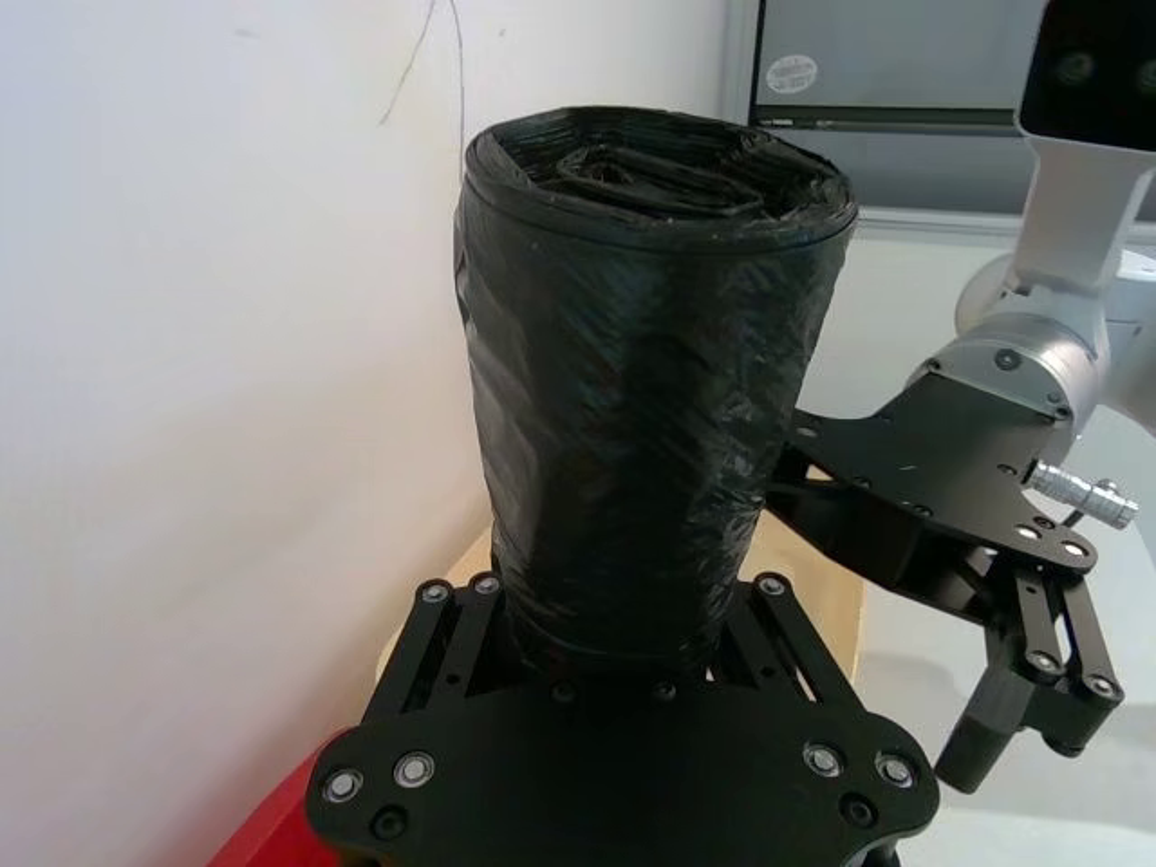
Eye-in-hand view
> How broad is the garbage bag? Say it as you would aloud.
four centimetres
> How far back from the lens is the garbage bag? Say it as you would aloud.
seven centimetres
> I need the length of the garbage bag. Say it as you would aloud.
nine centimetres
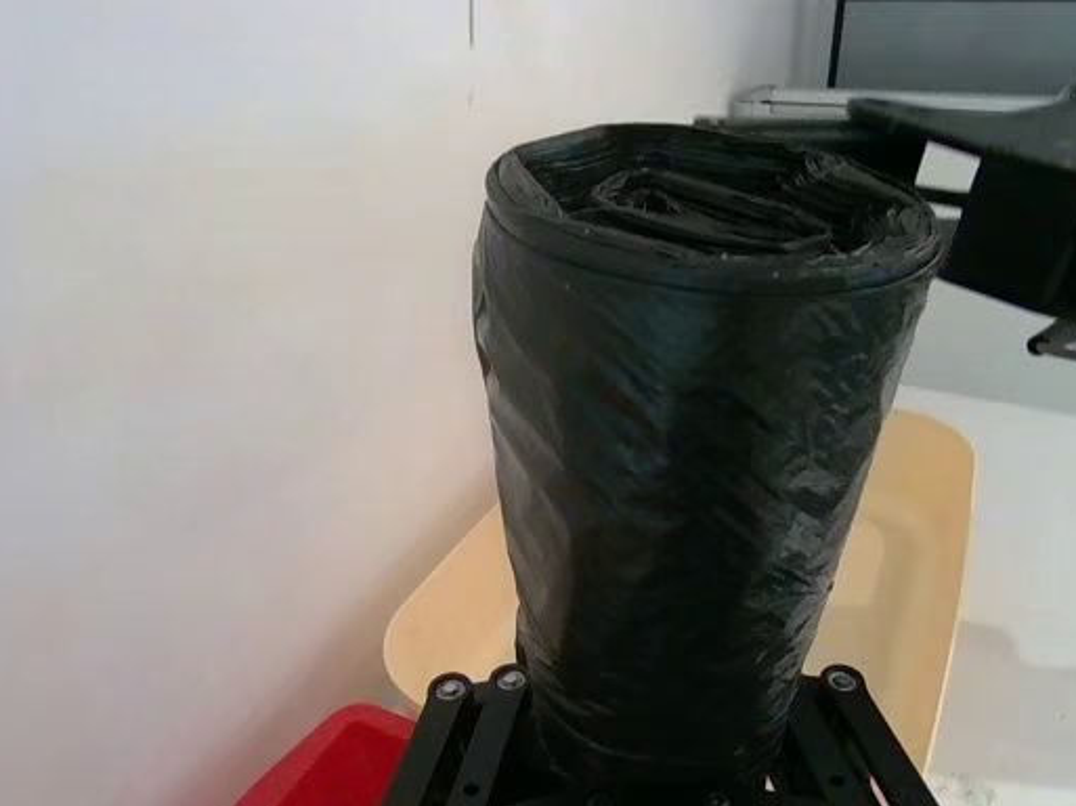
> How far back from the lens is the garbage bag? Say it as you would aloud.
seven centimetres
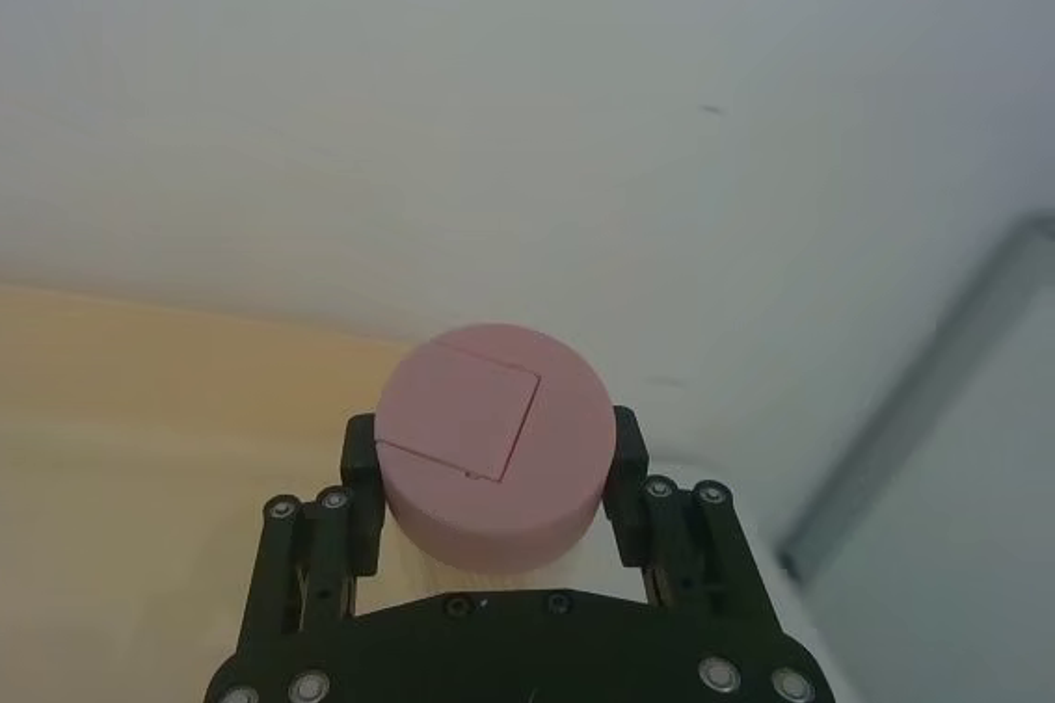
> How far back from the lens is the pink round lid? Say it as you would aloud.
sixteen centimetres
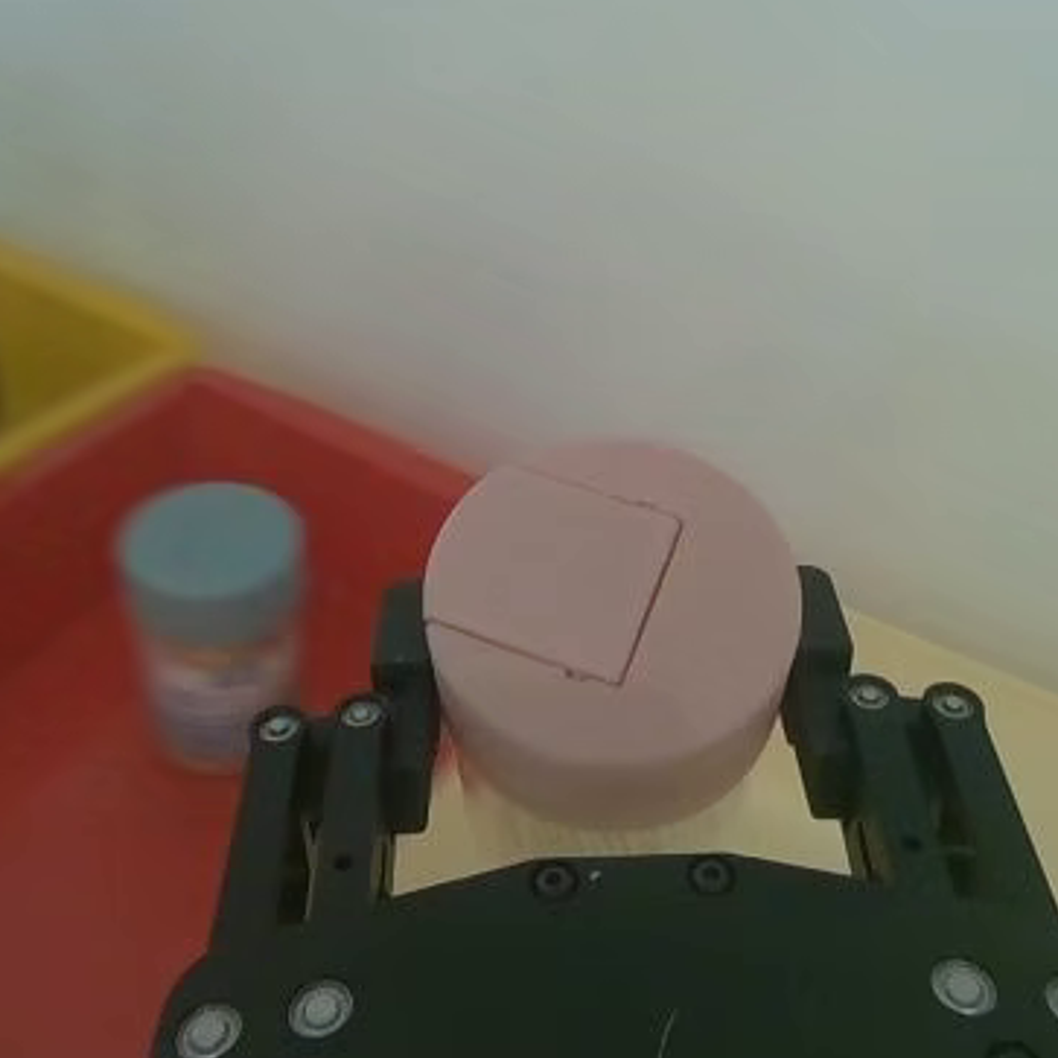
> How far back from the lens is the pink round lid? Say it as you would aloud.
sixteen centimetres
